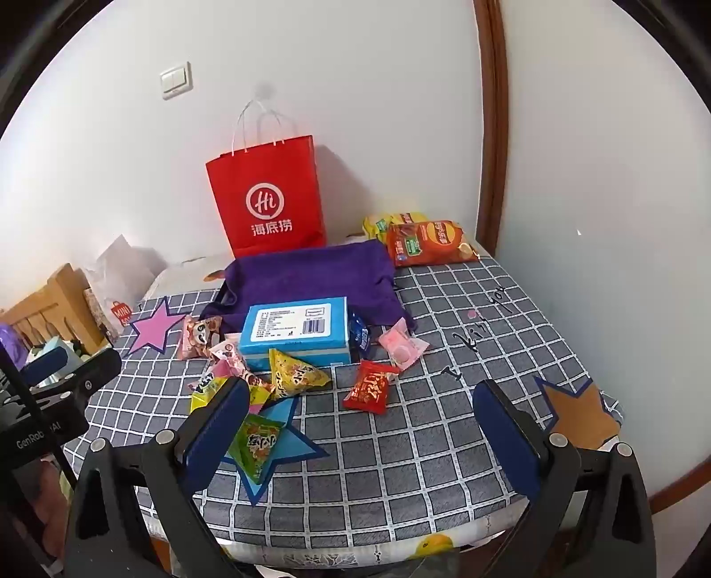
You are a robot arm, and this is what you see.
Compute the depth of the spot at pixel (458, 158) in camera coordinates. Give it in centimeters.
approximately 64.1cm

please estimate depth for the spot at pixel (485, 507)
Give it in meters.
approximately 0.208m

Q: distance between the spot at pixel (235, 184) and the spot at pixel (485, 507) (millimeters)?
approximately 677mm

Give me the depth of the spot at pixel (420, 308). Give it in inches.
approximately 18.3in

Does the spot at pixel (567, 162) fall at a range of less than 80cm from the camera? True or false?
true

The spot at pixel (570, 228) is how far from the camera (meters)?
approximately 0.439m

